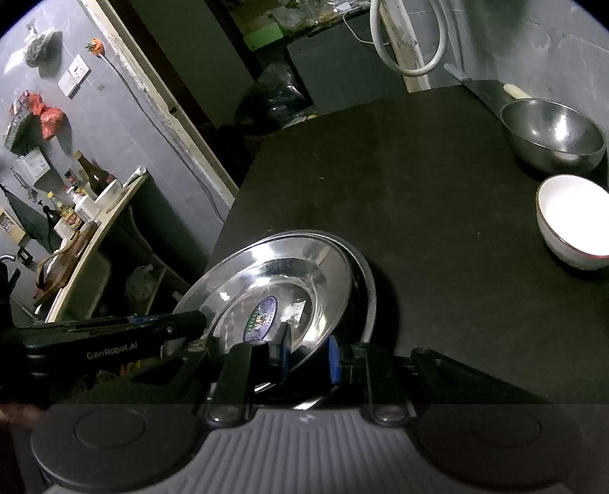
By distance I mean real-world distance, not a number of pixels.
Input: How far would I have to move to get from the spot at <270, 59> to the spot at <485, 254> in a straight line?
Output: 195.9 cm.
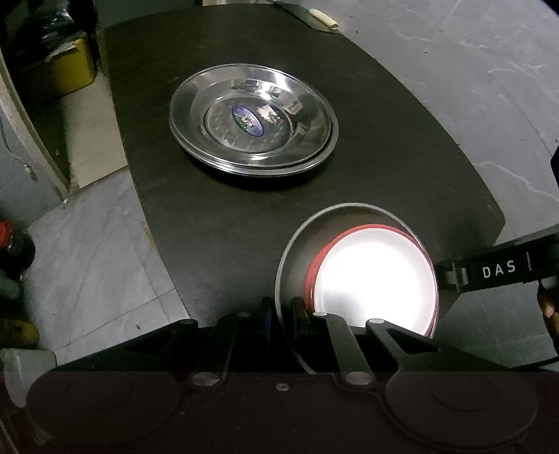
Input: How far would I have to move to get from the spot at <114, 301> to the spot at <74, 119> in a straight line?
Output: 106.1 cm.
